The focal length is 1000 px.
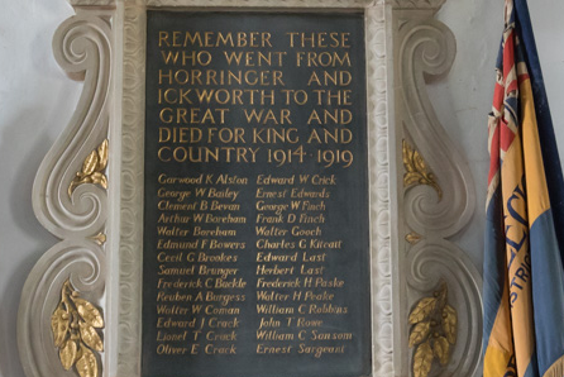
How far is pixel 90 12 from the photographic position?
2.87 meters

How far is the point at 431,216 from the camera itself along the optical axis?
2791 mm

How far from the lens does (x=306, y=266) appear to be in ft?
9.02

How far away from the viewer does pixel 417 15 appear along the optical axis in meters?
2.88

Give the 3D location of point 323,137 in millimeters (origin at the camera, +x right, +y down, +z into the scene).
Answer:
(117, -144, 2825)

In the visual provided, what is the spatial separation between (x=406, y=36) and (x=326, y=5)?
24cm

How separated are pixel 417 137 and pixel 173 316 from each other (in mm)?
845

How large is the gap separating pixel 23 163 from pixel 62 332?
507 millimetres

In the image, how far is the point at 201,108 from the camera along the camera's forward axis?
2.83 meters

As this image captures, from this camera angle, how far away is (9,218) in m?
2.83

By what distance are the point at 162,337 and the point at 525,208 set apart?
102 centimetres

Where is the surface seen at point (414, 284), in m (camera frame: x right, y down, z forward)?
(0.36, 0.26, 2.74)

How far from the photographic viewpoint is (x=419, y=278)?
9.00 feet

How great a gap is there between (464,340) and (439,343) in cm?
7

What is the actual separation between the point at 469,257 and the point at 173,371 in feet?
2.88

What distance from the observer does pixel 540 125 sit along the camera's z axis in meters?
2.65

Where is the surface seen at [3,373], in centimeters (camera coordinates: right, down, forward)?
(-75, 50, 273)

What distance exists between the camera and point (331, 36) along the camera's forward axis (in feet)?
9.49
